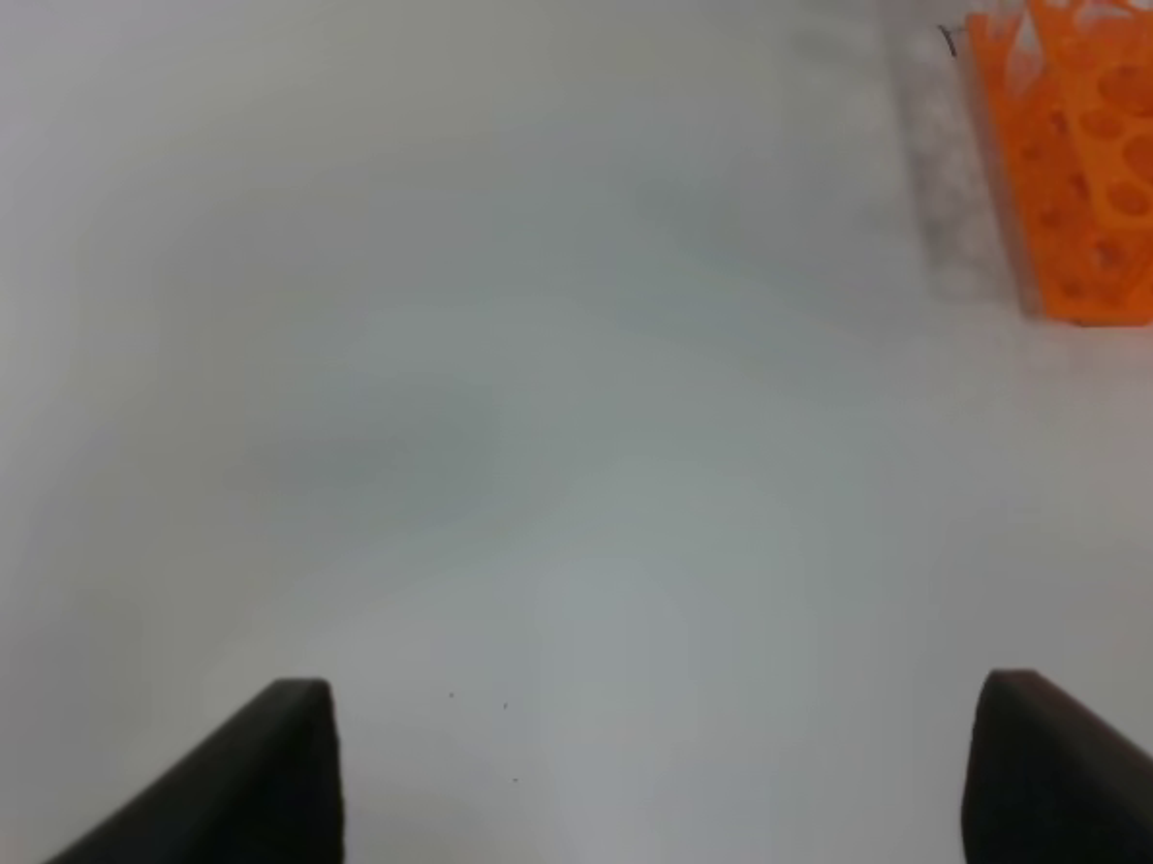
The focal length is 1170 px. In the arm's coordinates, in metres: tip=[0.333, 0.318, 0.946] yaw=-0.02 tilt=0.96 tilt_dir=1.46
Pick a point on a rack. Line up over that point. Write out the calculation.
Rack: pixel (1130, 175)
Where the gripper would land: below the picture
Error right in the picture ≈ 0.192 m
Error up in the picture ≈ 0.258 m
Picture right, in the arm's axes = (cos(yaw), sin(yaw)) = (cos(-0.02), sin(-0.02)) = (1.000, -0.020)
Picture up, in the arm's axes = (-sin(yaw), cos(yaw)) = (0.020, 1.000)
Move = error right × picture right + error up × picture up = 0.192 × (1.000, -0.020) + 0.258 × (0.020, 1.000) = (0.197, 0.254) m
Target = tip + move = (0.333, 0.318) + (0.197, 0.254) = (0.530, 0.572) m
Length of the move = √(0.197² + 0.254²) = 0.321 m
Lined up already (within 0.02 m)? 0.321 ≥ 0.02, so no
